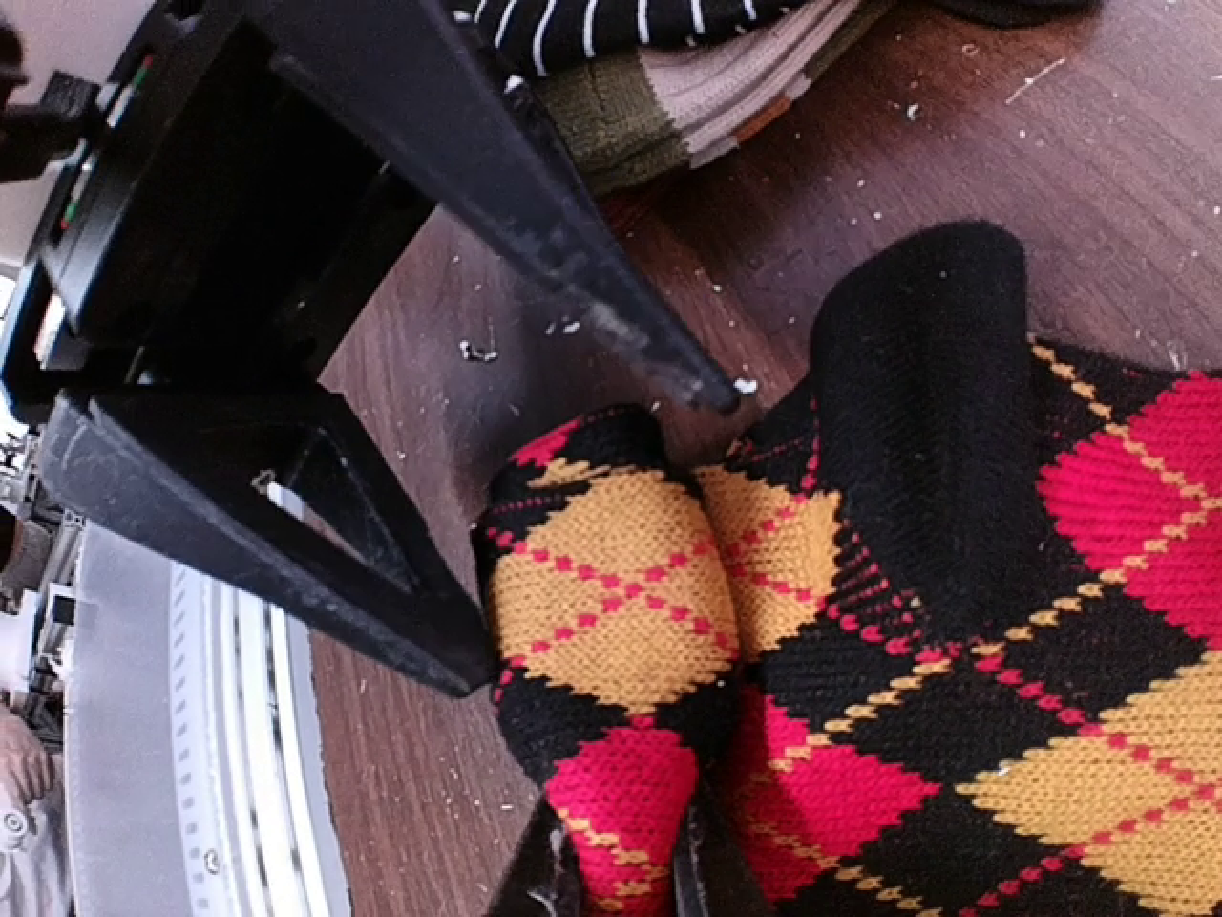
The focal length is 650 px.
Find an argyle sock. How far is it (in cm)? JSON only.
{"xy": [600, 568], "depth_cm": 8.7}
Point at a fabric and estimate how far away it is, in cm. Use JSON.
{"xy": [965, 530], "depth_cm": 7.1}
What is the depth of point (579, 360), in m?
0.145
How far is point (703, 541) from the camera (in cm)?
9.0
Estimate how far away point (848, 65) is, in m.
0.124
